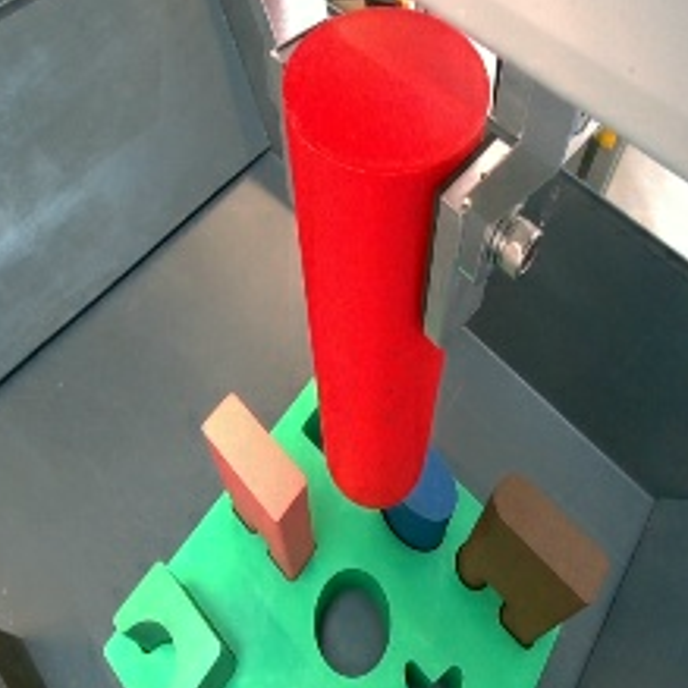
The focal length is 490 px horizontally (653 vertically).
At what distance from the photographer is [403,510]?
12.78 inches

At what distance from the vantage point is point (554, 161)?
0.098 meters

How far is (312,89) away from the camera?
0.120 meters

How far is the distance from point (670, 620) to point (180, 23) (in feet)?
2.026

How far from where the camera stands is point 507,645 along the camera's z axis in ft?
1.079

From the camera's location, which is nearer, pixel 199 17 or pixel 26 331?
pixel 26 331

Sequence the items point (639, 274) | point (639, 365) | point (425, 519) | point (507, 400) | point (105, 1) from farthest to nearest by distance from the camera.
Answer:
point (105, 1)
point (507, 400)
point (639, 365)
point (639, 274)
point (425, 519)

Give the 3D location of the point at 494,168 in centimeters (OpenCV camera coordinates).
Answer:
(3.3, -2.9, 10.6)

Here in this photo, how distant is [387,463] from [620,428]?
0.313 metres

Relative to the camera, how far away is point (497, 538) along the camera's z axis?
278 mm

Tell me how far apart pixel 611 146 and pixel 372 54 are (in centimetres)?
53.4

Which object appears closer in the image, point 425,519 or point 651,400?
point 425,519

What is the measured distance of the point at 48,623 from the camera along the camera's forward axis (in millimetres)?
383

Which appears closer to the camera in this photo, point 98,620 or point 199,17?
point 98,620

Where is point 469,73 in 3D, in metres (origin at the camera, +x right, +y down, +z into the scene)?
(0.031, -0.051, 0.121)

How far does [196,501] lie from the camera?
0.422 m

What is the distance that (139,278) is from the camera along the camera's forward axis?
20.47 inches

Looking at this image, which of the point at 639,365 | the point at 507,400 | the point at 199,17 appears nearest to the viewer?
the point at 639,365

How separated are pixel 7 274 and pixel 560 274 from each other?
501mm

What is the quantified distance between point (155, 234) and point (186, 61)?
0.495 feet

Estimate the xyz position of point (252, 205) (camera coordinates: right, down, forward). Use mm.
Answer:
(-104, -119, 562)

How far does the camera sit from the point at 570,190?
368 millimetres

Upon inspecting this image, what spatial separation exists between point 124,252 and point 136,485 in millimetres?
192
